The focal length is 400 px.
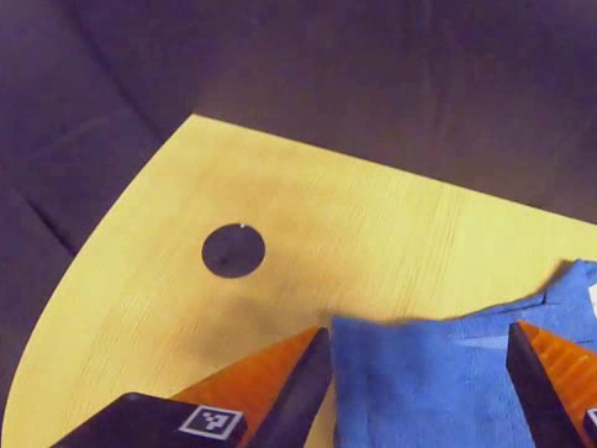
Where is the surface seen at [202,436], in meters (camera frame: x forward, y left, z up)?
(0.082, 0.028, -0.058)

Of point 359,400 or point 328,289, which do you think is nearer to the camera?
point 359,400

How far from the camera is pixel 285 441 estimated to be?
0.104 metres

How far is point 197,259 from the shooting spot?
374mm

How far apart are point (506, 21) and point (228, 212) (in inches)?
12.15

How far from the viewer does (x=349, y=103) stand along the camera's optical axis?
0.312 meters

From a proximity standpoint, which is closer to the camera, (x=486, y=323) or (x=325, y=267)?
(x=486, y=323)

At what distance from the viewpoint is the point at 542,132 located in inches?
9.98

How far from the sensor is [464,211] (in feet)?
1.184

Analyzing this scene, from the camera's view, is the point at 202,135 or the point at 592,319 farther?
the point at 202,135

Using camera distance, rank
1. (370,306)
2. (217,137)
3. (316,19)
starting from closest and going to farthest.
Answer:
(316,19)
(370,306)
(217,137)

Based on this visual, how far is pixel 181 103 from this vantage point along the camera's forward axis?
402 mm

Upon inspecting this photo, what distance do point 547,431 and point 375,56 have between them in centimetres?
27.0

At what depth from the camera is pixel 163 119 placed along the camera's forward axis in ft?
1.468

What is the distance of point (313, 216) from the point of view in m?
0.383

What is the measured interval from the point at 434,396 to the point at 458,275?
0.437 ft

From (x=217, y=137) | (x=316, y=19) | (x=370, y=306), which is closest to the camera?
(x=316, y=19)

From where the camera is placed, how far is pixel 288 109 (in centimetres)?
35.0

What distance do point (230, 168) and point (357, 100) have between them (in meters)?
0.170

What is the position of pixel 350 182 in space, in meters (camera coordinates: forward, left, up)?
(0.391, -0.052, 0.048)

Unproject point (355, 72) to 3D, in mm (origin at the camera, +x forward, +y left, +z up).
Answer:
(278, -38, 130)

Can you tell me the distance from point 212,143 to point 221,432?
38.9 centimetres

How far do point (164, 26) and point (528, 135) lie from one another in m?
0.335
